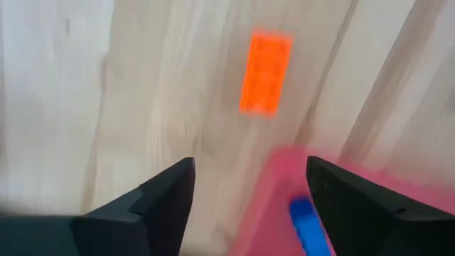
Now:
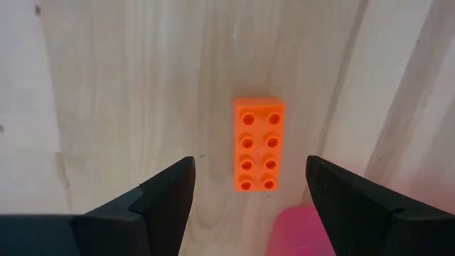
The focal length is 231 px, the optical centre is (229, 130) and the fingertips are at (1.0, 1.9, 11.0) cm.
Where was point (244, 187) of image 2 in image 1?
[248, 106]
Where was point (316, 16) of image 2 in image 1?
out of view
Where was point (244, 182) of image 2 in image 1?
[249, 102]
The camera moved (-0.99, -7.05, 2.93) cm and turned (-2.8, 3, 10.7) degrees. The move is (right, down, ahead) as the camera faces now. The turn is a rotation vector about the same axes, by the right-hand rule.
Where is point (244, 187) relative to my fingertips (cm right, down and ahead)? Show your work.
In image 1: (248, 106)
Lens distortion: small
With the camera's turn undone = (248, 106) rotated by (2.8, -3, -10.7) degrees = (230, 93)
Disparity in y = 93 - 187 = -94 px
Pixels from centre = 93 - 130 = -37 px
Depth = (focal length · move down - pixels from centre · move ahead) / disparity = (231 · (-7.05) - (-37) · 2.93) / (-94) = (-1628.55 - (-108.41)) / (-94) = -1520.14 / (-94) = 16.2 cm
Right of the camera = (x - centre x) · depth / focal length = (244 - 229) · 16.2 / 231 = 1.1 cm
Down from the camera = (y - centre y) · depth / focal length = (187 - 130) · 16.2 / 231 = 4.0 cm
Offset = (right, down, depth) - fingertips = (1.1, 4.0, 16.2) - (1.0, 1.9, 11.0) = (0.1, 2.1, 5.2) cm
Between the fingers? no
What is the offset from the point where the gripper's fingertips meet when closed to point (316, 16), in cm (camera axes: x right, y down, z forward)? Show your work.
In image 1: out of view, so can't triangulate
Depth ≈ 14.1 cm
Right of the camera = (x - centre x) · depth / focal length = (316 - 229) · 14.1 / 231 = 5.3 cm
Down from the camera = (y - centre y) · depth / focal length = (16 - 130) · 14.1 / 231 = -7.0 cm
Offset = (right, down, depth) - fingertips = (5.3, -7.0, 14.1) - (1.0, 1.9, 11.0) = (4.3, -8.9, 3.1) cm
Between the fingers? no
